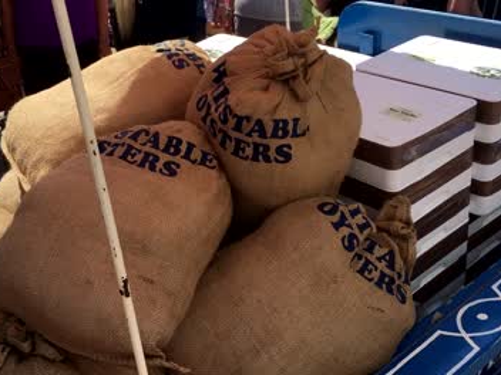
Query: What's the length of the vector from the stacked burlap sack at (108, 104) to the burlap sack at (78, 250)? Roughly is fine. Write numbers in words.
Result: fifty-one centimetres
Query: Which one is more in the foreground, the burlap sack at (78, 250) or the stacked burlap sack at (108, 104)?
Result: the burlap sack
